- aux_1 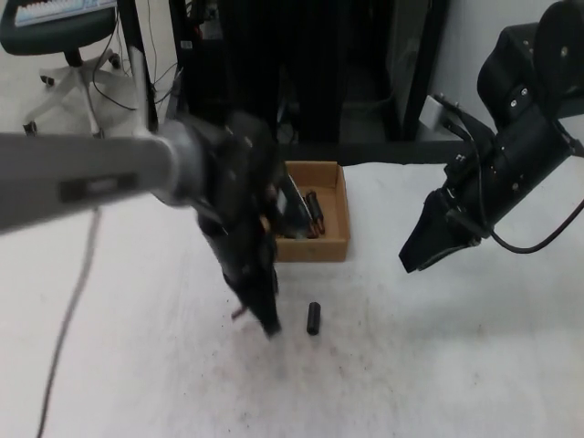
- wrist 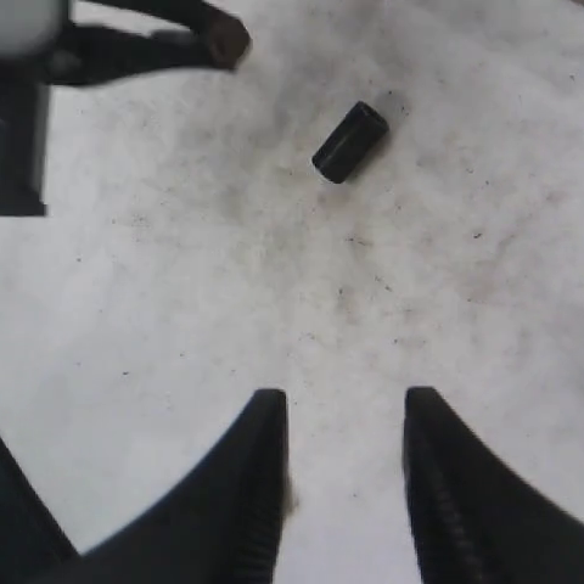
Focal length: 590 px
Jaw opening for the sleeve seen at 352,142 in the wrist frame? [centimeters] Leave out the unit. 1.9
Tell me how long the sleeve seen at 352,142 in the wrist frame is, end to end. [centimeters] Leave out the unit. 3.6
